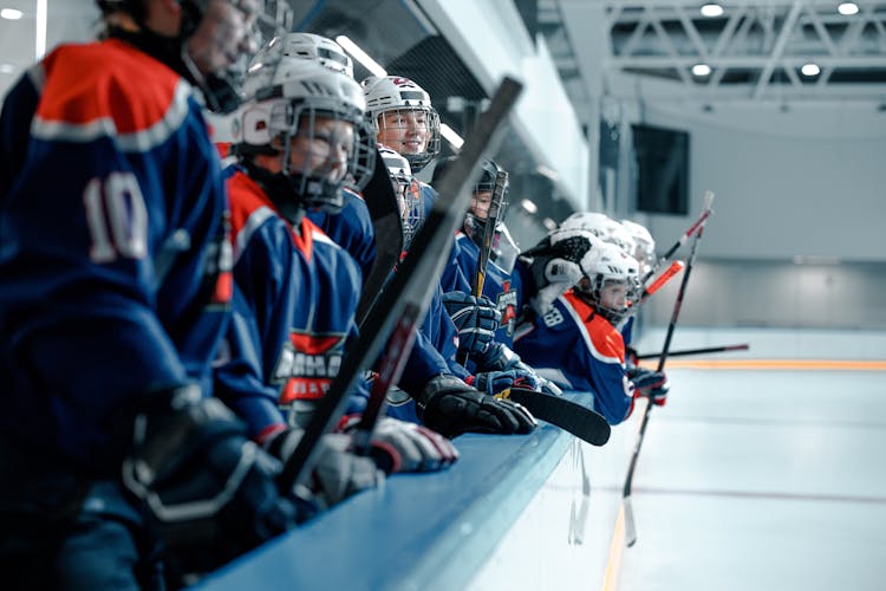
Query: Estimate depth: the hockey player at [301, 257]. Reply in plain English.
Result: Looking through the camera, the hockey player at [301, 257] is about 10.4 ft away.
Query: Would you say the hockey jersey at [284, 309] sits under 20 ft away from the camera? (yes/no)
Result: yes
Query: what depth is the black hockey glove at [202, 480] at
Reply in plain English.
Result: Seen from the camera, the black hockey glove at [202, 480] lies at a depth of 8.0 ft.
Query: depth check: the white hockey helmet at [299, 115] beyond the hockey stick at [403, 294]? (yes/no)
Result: yes
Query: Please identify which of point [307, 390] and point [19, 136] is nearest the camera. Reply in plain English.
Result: Of point [307, 390] and point [19, 136], the lower depth value goes to point [19, 136].
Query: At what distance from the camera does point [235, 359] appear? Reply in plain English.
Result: The distance between the lens and point [235, 359] is 9.5 ft.
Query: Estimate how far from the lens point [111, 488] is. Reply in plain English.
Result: The scene depth at point [111, 488] is 8.6 ft.
